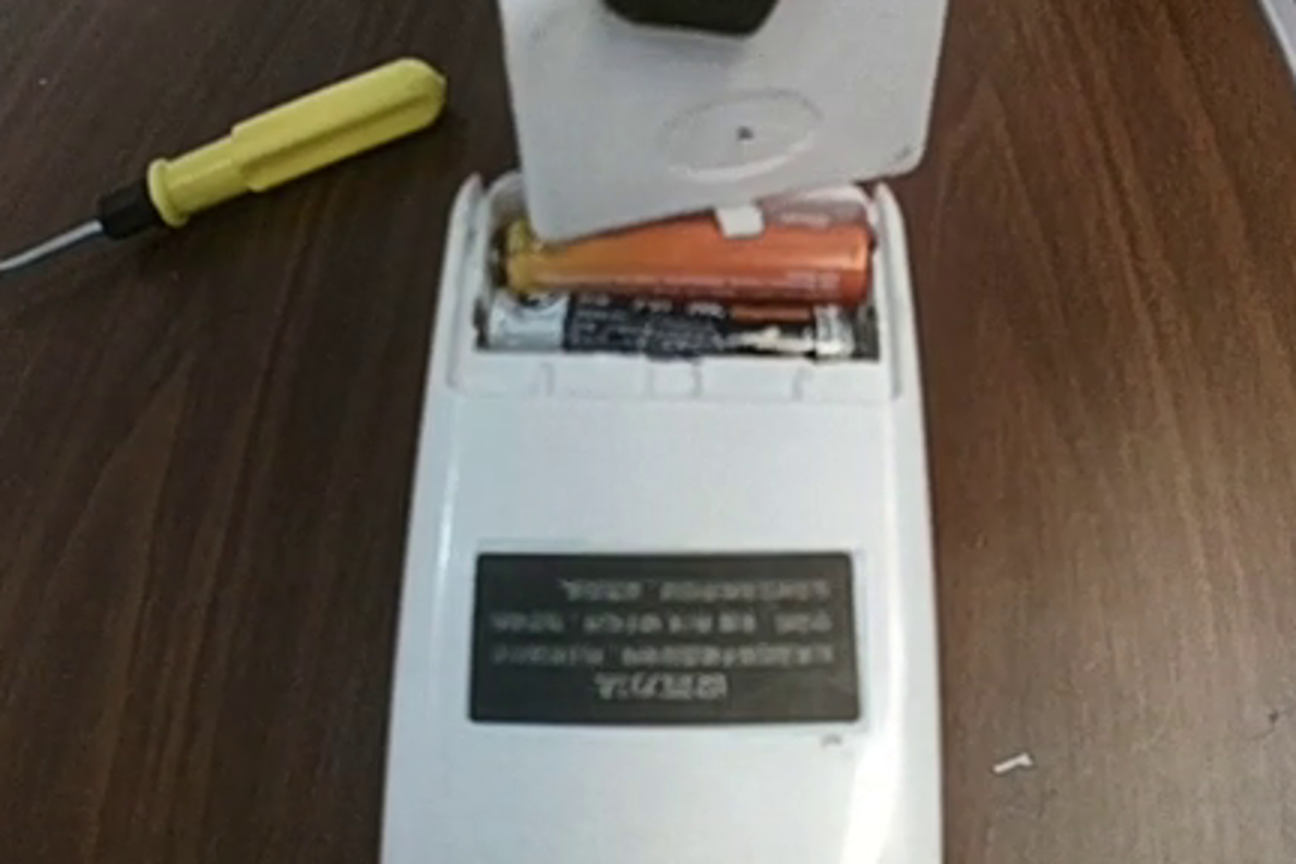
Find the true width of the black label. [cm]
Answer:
1.6 cm.
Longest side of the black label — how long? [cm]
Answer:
3.6 cm.
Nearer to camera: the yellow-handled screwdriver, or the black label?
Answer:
The black label.
